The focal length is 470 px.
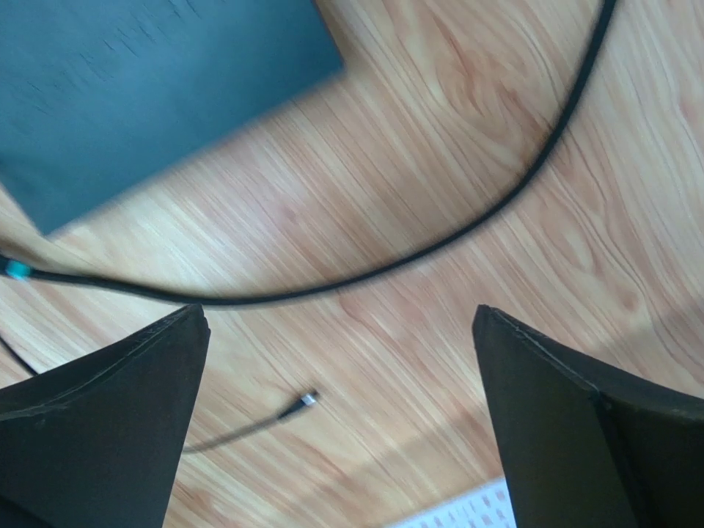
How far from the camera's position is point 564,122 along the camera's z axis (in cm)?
21.2

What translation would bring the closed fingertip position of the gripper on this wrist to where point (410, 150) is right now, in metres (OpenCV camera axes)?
(0.031, -0.069, 0.070)

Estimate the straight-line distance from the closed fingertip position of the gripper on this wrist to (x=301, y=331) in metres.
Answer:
0.119

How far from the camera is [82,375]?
9.0 cm

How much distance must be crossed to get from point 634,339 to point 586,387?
8.43 inches

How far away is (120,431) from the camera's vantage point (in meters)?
0.092

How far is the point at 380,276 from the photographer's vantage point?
0.814 ft

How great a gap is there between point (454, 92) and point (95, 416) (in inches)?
7.33

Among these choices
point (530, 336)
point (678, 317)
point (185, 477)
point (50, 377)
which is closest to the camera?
point (50, 377)

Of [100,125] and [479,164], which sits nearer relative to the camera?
[100,125]

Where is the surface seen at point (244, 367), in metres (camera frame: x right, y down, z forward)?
(-0.063, 0.061, 0.276)

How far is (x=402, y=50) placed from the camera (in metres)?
0.202

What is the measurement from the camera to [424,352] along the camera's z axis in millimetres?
268

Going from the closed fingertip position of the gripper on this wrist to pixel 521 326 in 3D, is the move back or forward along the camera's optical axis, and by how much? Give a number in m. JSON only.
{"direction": "back", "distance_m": 0.030}

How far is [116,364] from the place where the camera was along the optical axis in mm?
96

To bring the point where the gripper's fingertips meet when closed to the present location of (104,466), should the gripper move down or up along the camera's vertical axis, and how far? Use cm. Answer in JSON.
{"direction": "down", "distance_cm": 2.1}

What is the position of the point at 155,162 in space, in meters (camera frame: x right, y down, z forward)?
(-0.084, -0.043, 0.200)

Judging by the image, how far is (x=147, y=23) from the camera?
176 millimetres

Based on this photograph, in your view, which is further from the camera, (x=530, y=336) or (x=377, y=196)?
(x=377, y=196)

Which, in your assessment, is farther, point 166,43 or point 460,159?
point 460,159

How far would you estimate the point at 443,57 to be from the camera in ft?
0.664

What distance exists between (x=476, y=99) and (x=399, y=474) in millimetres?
235

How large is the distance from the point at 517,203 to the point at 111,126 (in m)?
0.186

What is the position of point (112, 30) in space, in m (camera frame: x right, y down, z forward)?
(-0.092, -0.090, 0.177)

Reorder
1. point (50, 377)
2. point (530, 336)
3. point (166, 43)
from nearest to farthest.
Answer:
point (50, 377) → point (530, 336) → point (166, 43)

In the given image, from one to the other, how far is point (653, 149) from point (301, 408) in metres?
0.231

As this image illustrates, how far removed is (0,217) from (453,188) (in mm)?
231
